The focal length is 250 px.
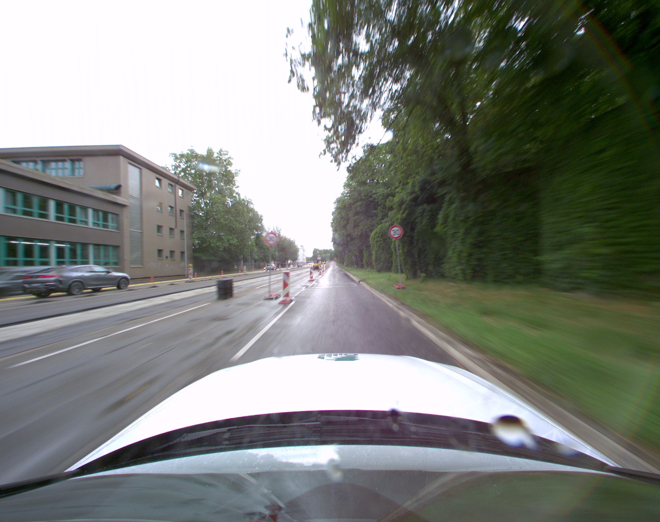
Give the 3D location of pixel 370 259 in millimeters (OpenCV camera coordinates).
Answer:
(4831, -65, 33069)

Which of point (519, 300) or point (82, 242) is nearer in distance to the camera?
point (519, 300)

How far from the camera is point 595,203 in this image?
5610mm

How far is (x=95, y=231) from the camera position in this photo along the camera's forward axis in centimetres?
2766

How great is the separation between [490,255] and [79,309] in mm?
15211

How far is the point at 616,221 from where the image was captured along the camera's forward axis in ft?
17.4

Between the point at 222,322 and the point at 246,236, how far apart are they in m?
50.4

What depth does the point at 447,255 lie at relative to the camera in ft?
37.4

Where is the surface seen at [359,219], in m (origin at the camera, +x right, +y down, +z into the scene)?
(3.64, -5.75, 36.14)

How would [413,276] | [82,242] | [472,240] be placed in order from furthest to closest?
[82,242] → [413,276] → [472,240]

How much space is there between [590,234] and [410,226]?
9390 mm

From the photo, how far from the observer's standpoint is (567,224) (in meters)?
6.27

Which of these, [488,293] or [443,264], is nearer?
[488,293]

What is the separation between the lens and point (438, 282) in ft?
38.0

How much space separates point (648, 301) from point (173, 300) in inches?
609

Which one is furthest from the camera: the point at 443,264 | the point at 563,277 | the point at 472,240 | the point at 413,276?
the point at 413,276

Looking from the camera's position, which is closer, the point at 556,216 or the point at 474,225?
the point at 556,216

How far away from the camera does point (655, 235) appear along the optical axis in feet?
15.7

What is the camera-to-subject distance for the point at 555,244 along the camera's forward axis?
6.84 metres

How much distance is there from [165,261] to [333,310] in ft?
134

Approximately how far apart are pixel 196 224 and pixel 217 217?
240 inches

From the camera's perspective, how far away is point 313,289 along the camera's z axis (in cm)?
1523

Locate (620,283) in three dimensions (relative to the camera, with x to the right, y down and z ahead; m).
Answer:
(6.24, 0.51, 5.38)
